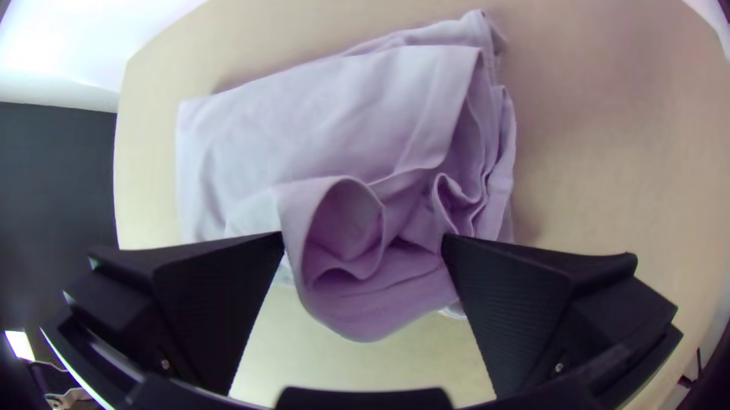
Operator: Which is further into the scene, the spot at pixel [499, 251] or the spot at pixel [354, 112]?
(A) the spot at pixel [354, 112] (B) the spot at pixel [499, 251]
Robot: (A) the spot at pixel [354, 112]
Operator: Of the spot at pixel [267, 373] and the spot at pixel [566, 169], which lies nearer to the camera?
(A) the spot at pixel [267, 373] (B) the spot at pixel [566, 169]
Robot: (B) the spot at pixel [566, 169]
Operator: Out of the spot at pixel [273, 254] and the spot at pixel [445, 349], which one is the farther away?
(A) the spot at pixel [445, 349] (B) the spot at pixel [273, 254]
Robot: (A) the spot at pixel [445, 349]
